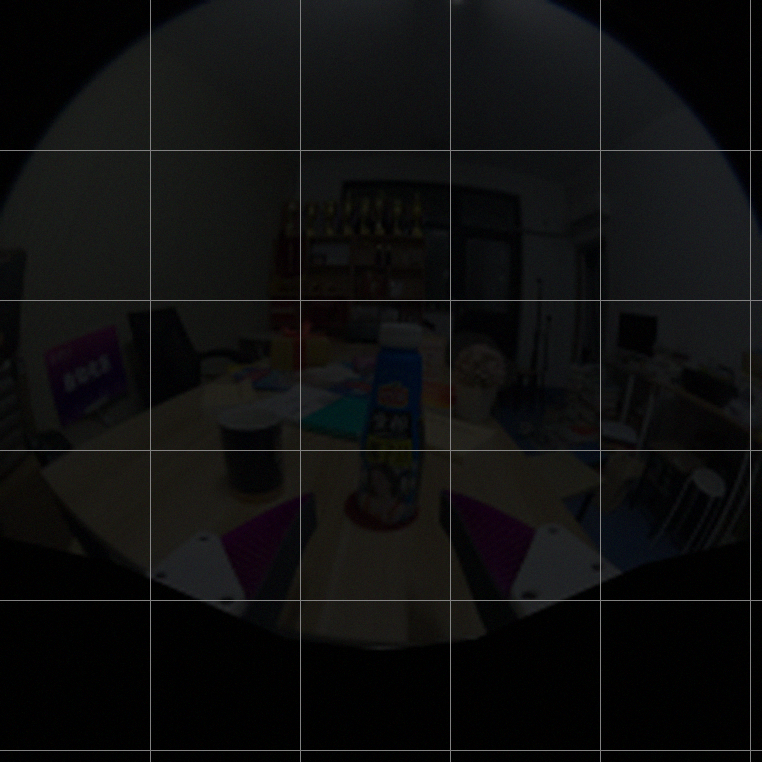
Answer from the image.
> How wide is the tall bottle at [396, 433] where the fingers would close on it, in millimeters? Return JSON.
{"result_mm": 58}
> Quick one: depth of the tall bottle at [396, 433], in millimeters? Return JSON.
{"result_mm": 290}
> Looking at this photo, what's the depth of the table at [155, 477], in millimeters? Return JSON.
{"result_mm": 315}
